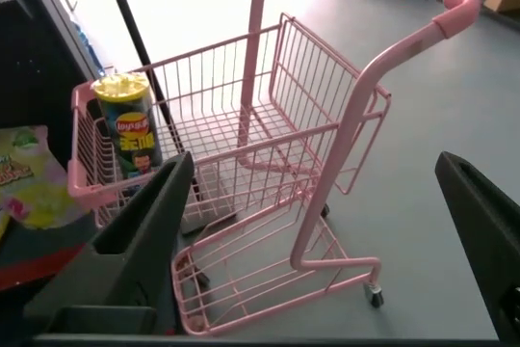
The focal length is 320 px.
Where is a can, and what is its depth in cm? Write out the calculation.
Location: (121, 88)
Edges: (109, 131), (152, 115)
Size in pixels = √((152 - 109)² + (131 - 115)²) = 46 px
Actual size ≈ 6.3 cm
Distance from the camera = focal length · actual size / size in pixels = 320 · 6.3 / 46 = 43.8 cm
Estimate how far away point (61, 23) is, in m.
0.639
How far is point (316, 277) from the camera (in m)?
1.094
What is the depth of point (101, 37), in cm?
250.9
